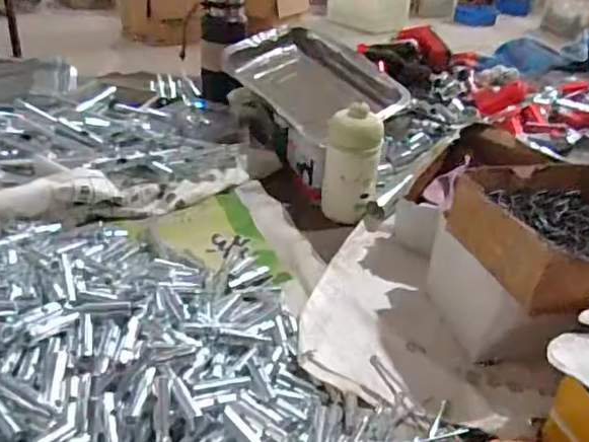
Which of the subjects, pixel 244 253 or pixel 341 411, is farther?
pixel 244 253

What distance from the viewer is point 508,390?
0.491 metres

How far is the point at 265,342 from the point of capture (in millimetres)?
496

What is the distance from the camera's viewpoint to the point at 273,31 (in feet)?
2.926

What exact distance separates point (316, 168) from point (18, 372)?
473 mm

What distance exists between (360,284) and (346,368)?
5.36 inches

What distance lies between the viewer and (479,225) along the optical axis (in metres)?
0.495

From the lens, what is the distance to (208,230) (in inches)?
27.10

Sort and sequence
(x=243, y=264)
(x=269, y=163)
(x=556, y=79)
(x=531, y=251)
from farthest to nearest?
(x=556, y=79), (x=269, y=163), (x=243, y=264), (x=531, y=251)

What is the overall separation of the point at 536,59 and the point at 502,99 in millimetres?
967

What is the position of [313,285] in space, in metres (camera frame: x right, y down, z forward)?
(0.021, 0.070, 0.615)

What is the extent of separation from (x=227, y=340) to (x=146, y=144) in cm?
34.6

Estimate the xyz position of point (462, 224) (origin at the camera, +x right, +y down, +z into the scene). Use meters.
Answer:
(0.155, 0.003, 0.518)

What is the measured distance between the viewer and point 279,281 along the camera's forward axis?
620 millimetres

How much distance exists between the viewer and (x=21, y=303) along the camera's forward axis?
42.7cm

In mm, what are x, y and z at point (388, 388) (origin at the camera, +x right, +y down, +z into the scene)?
(82, 146, 490)

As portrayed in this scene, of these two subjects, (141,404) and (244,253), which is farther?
(244,253)

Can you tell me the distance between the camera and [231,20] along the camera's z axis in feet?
3.327

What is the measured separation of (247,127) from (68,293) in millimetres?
548

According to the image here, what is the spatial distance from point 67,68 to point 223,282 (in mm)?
673

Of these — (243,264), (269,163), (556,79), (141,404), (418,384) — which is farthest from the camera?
(556,79)

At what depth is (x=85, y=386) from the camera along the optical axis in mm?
381

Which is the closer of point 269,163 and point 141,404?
point 141,404
